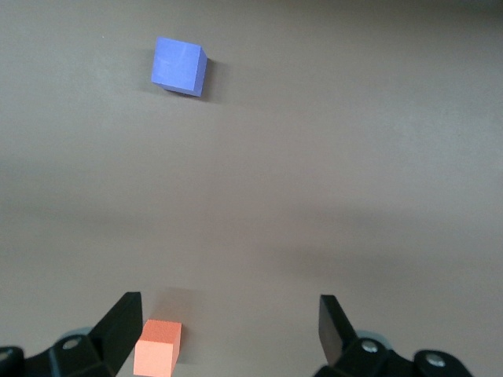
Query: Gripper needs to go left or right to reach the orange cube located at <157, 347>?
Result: Left
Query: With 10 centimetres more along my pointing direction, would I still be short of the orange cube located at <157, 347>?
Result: Yes
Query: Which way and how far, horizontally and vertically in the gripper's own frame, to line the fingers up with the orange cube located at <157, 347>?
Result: Left by 13.9 centimetres and down by 22.6 centimetres
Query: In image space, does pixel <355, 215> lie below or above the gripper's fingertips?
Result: Above
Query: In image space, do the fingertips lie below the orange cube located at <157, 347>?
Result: No
